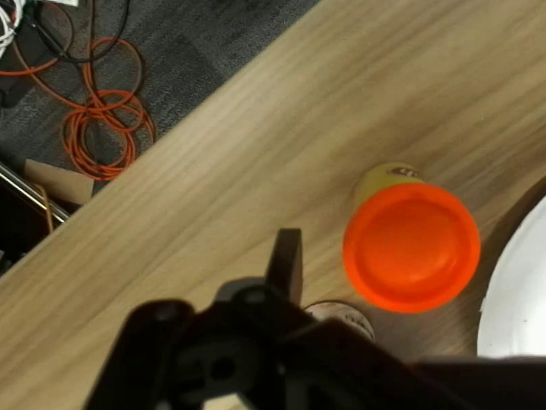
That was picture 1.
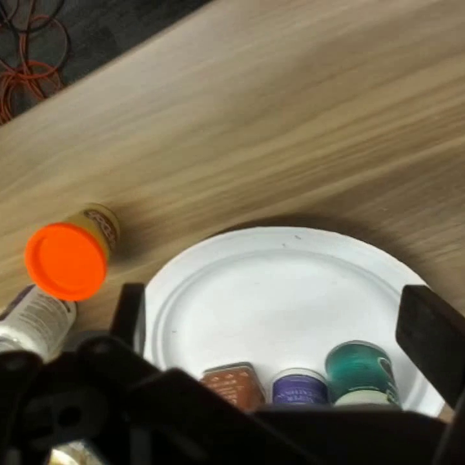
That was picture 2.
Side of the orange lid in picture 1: right.
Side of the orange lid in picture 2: left.
